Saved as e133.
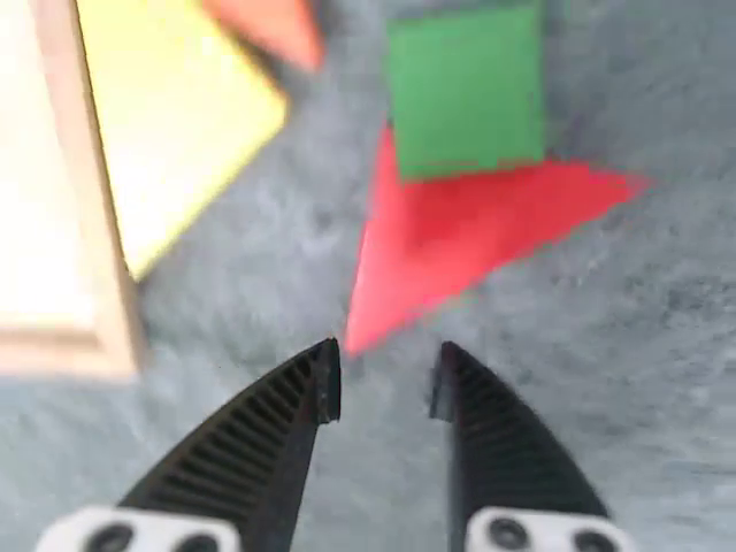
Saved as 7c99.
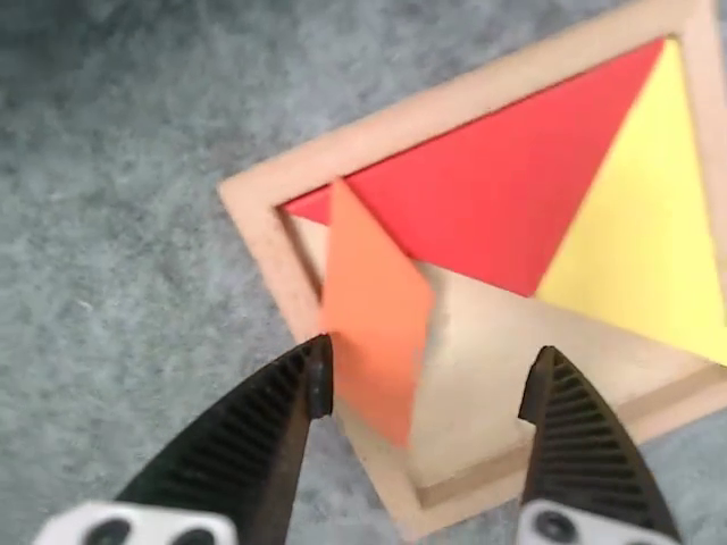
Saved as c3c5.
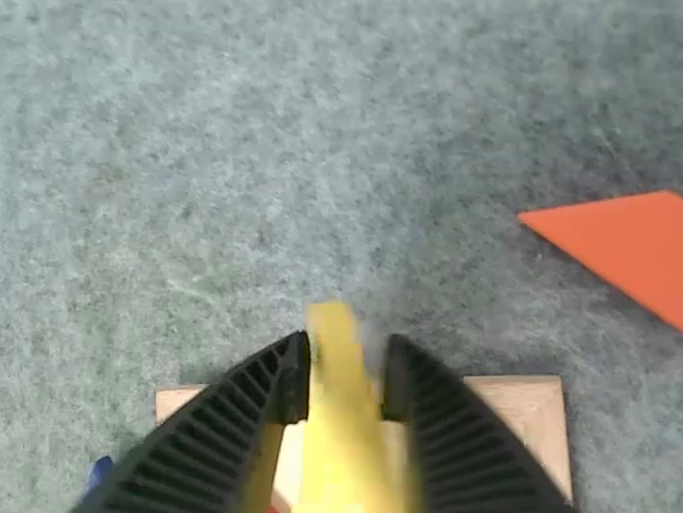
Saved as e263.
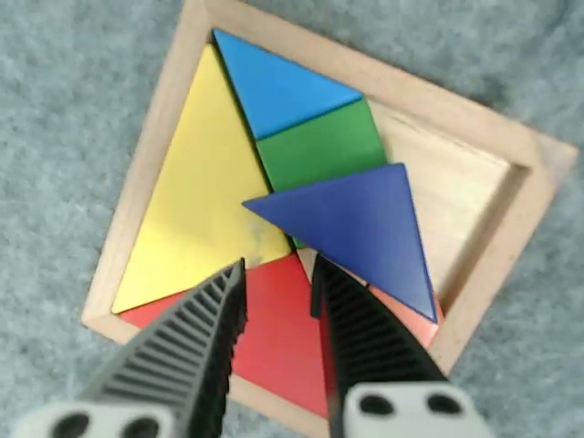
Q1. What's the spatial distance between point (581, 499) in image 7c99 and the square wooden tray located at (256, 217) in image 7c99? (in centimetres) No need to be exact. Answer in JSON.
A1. {"result_cm": 9}

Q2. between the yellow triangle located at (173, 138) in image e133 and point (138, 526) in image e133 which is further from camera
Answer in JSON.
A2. {"result": "yellow triangle located at (173, 138) in image e133"}

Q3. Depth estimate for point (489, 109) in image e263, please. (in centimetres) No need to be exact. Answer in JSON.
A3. {"result_cm": 12}

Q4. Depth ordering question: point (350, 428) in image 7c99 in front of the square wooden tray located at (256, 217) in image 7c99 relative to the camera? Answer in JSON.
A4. {"result": false}

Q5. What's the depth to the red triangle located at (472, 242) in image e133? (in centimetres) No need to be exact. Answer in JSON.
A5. {"result_cm": 15}

